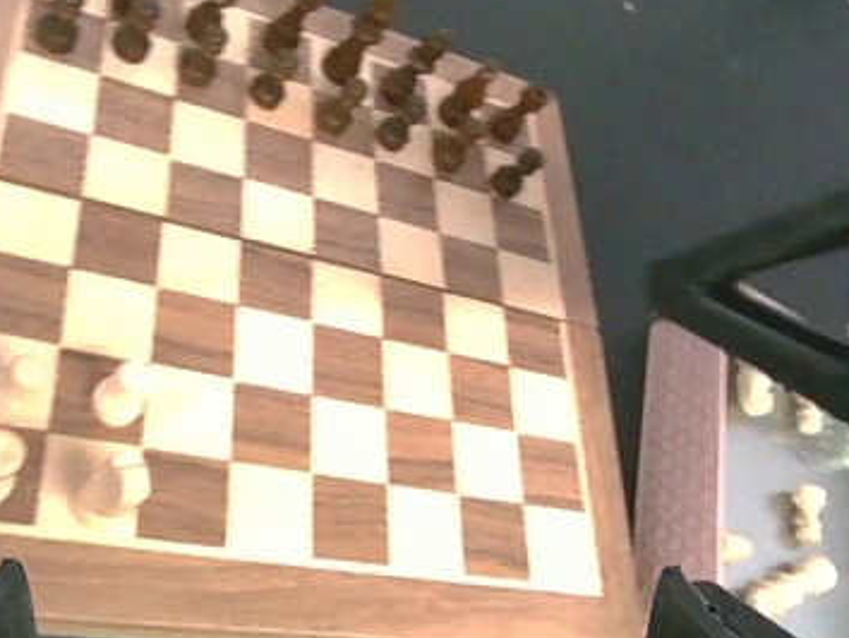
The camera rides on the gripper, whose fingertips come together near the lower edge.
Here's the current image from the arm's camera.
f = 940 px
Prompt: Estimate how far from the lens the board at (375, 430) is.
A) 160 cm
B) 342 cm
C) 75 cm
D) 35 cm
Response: D) 35 cm

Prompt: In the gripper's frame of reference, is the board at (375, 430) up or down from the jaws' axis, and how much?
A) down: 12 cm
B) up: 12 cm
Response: A) down: 12 cm

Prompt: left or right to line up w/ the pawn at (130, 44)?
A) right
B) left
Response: B) left

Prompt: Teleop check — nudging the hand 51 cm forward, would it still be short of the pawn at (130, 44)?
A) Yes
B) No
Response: B) No

